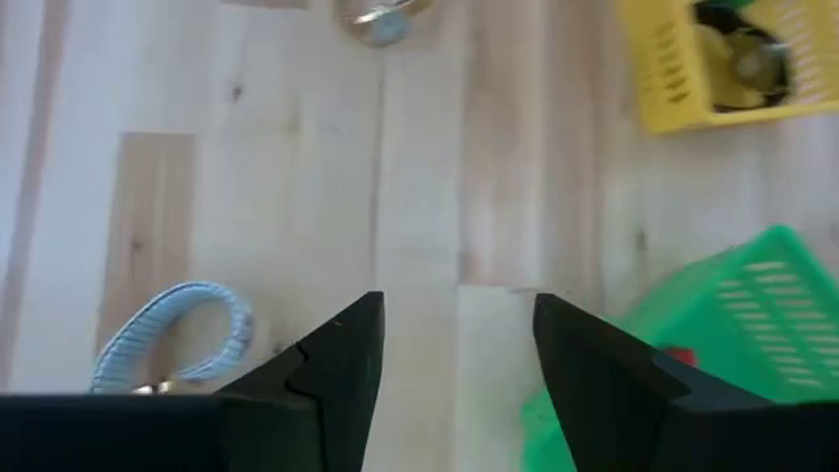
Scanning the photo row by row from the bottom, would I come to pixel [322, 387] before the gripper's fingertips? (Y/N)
Y.
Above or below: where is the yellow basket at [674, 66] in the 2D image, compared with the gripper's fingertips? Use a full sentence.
The yellow basket at [674, 66] appears above the gripper's fingertips in the 2D image.
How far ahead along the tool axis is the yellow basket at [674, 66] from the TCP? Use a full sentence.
Counting only the direction the gripper points, the yellow basket at [674, 66] is ahead of the jaw tips by 0.120 m.
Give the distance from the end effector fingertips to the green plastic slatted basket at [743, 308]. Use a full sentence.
From the fingertips, the distance to the green plastic slatted basket at [743, 308] comes to 0.195 m.
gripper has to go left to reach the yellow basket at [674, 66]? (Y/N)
N
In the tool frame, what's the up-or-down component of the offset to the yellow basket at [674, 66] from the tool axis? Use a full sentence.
In the end effector frame, the vertical misalignment between the approach axis and the yellow basket at [674, 66] is 0.062 m up.
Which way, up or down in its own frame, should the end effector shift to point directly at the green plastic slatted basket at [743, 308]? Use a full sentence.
In the gripper's own frame, the vertical direction toward the green plastic slatted basket at [743, 308] is down.
